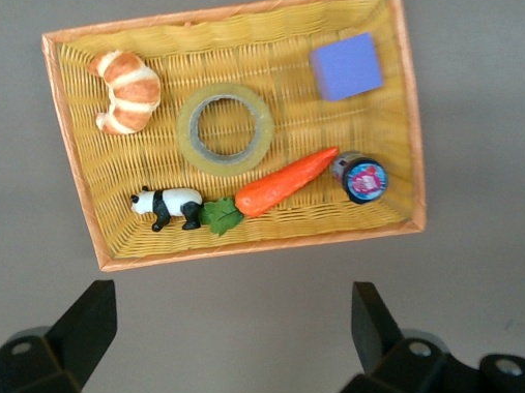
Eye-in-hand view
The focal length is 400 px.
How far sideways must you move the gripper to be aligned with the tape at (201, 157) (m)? Left by 0.058 metres.
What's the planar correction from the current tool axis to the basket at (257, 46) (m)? Right by 0.007 metres and up by 0.167 metres.
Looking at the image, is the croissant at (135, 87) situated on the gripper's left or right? Left.
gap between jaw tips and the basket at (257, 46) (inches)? 15.2 inches.
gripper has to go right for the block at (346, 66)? Yes.
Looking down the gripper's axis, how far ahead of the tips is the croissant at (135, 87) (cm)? 30.2 centimetres.
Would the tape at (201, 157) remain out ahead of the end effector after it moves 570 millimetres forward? No.
